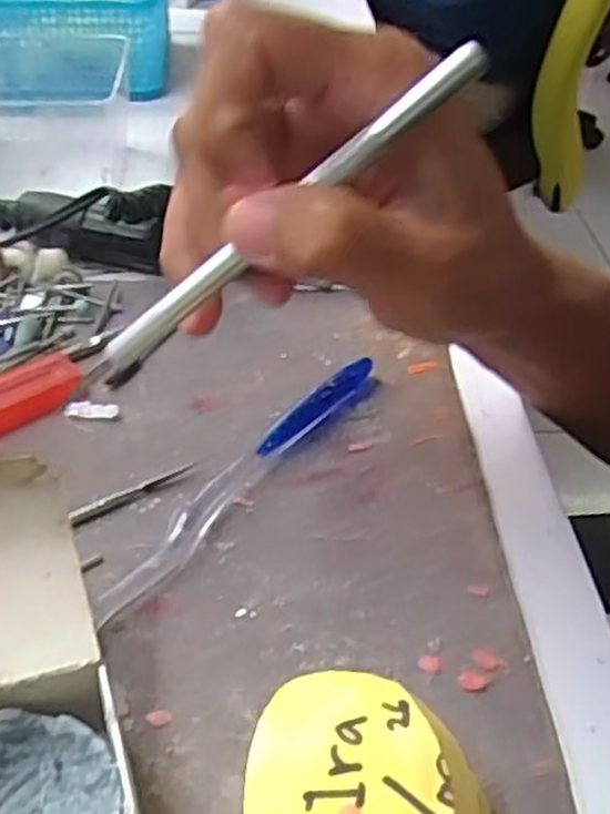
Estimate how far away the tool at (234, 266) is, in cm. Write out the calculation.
Edges: (85, 383), (483, 50)
Physical size parallel to the image plane ≈ 12.9 cm
Apparent size = sqrt((483 - 85)^2 + (383 - 50)^2) = 519 px
Focal length ≈ 820 px
Depth = focal length * physical size / apparent size = 820 * 12.9 / 519 = 20.4 cm
